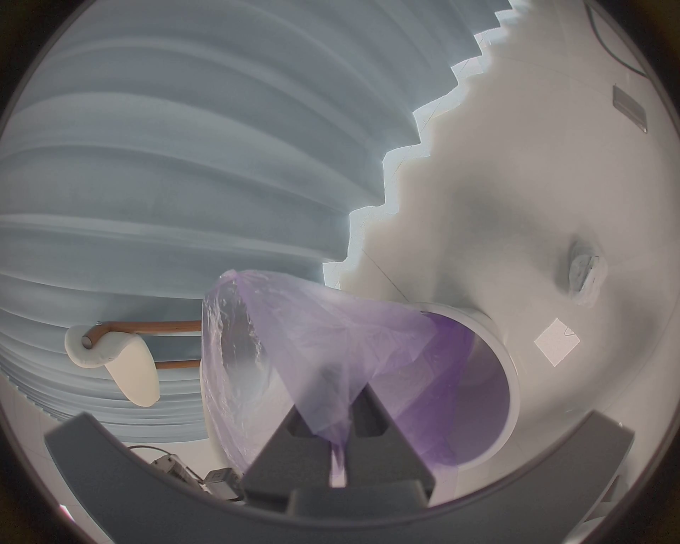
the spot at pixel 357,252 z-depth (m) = 0.572
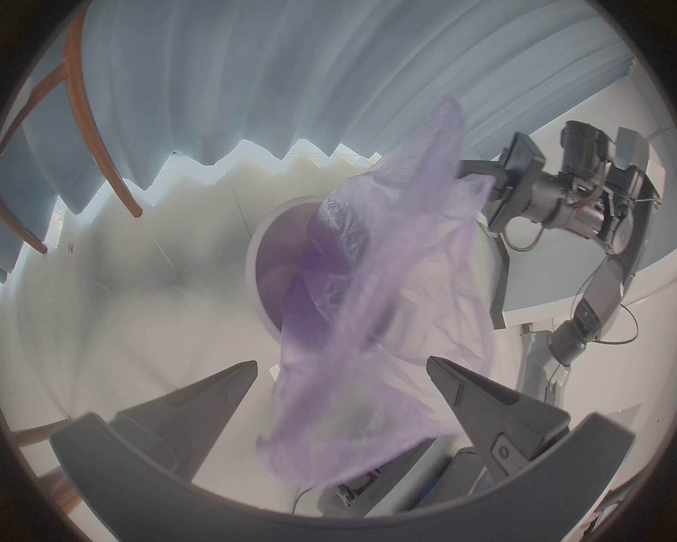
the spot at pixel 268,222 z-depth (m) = 0.201
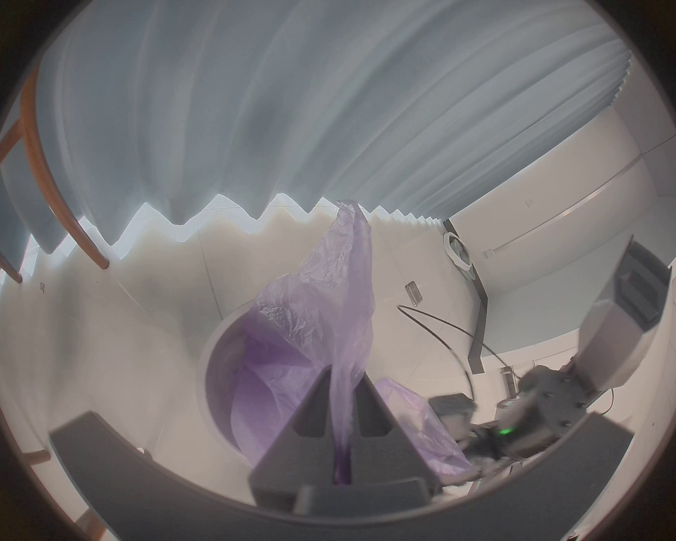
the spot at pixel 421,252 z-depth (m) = 1.098
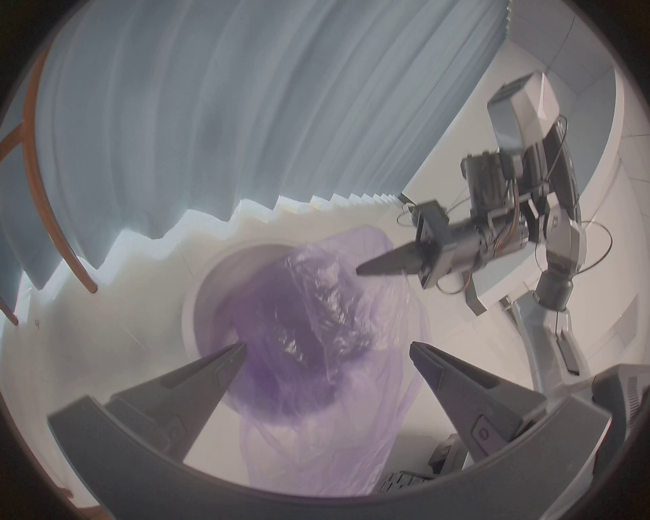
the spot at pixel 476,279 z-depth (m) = 1.049
